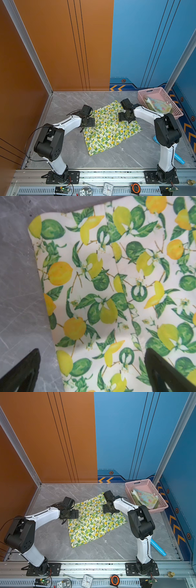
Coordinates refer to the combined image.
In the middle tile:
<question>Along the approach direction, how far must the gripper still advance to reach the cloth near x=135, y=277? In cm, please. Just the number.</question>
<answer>6.0</answer>
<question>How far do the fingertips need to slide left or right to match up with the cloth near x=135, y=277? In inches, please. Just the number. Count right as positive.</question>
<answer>1.9</answer>
